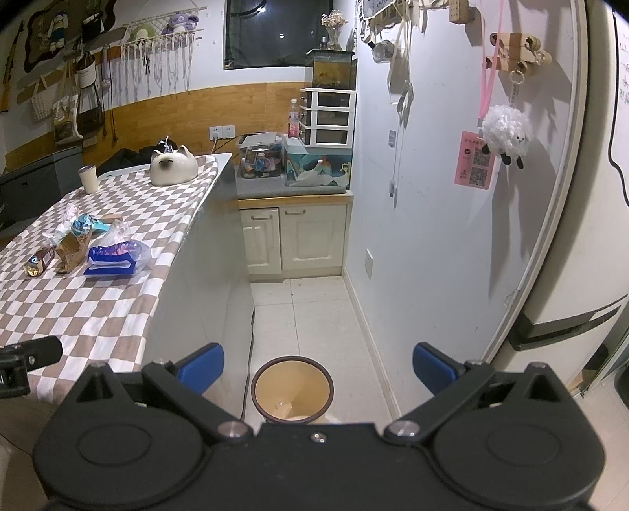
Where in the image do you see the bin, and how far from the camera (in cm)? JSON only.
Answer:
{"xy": [293, 389], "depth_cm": 98.8}

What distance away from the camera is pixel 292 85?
61.90 inches

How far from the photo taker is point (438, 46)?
515mm

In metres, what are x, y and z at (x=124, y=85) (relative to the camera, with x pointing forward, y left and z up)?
(1.307, 1.305, 1.238)

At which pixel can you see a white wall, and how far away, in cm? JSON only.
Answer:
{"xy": [452, 236], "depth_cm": 61.8}

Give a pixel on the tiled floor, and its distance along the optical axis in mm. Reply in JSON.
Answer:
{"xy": [311, 315], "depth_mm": 1460}

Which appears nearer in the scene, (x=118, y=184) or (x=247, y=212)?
(x=118, y=184)

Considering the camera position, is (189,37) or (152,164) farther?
(189,37)

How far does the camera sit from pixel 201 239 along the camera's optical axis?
661mm

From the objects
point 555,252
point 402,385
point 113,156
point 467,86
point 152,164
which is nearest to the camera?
point 555,252

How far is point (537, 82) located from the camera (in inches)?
11.13

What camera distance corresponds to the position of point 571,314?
381 millimetres

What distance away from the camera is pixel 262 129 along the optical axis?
1.694 m

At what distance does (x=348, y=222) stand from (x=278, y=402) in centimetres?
95.6

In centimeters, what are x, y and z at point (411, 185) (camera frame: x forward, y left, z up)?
(80.3, -26.2, 25.4)

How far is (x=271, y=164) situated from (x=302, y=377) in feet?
3.645

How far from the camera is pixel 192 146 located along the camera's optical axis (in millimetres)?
1663

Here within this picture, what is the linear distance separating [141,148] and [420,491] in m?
2.161

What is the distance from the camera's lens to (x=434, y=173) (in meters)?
0.661

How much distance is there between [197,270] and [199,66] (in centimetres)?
158.5
